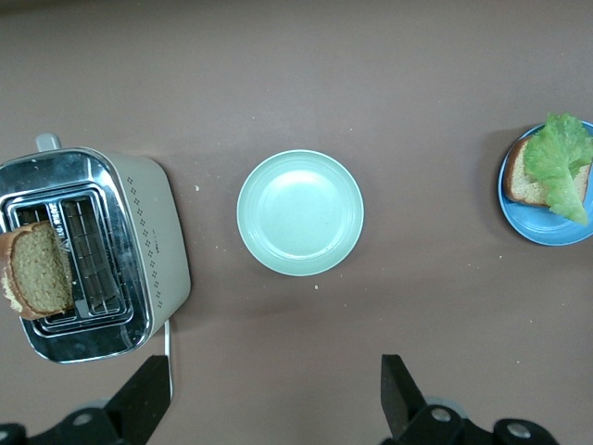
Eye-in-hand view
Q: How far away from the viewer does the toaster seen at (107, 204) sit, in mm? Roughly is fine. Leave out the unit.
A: 402
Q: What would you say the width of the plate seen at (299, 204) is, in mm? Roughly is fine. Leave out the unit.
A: 199
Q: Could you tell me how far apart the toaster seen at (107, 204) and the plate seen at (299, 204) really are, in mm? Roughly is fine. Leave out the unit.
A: 280
